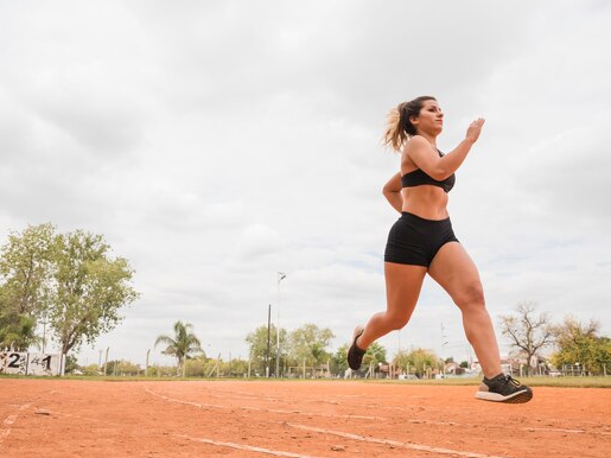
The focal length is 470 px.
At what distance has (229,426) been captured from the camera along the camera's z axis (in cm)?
418

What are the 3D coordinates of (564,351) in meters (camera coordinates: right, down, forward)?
(31.28, 14.88, 58.01)

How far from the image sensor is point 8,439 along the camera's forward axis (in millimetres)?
3084

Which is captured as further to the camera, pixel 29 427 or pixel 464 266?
pixel 29 427

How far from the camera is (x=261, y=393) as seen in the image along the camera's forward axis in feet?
36.8

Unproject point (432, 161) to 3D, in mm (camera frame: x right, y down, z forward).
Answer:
(779, -412, 2934)

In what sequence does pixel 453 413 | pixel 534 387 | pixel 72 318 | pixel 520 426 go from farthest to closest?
pixel 72 318, pixel 534 387, pixel 453 413, pixel 520 426

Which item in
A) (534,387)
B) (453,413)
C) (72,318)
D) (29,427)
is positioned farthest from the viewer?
(72,318)

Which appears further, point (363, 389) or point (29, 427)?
point (363, 389)

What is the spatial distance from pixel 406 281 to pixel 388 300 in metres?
0.24

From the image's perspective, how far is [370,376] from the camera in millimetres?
59927

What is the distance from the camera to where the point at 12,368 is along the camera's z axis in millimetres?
27332

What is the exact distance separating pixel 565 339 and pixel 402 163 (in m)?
64.9

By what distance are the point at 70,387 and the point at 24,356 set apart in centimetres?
2010

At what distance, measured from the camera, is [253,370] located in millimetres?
74849

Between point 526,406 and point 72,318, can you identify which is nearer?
point 526,406

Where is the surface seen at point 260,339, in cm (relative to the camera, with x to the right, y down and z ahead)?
(-762, 1872, 7905)

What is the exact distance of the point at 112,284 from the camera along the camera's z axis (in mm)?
39189

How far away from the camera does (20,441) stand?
3008mm

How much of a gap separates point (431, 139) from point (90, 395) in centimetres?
745

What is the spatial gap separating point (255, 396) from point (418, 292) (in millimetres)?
7128

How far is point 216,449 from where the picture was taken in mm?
2969

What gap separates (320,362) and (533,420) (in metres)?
69.6
